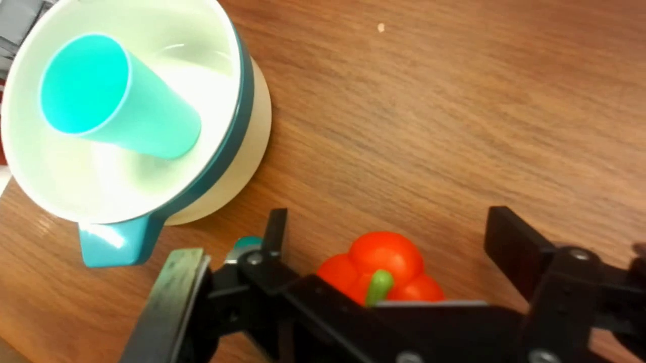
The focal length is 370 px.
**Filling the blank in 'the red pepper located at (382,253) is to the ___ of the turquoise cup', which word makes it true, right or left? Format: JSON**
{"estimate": "right"}

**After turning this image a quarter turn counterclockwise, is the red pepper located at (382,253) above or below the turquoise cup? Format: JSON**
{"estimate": "above"}

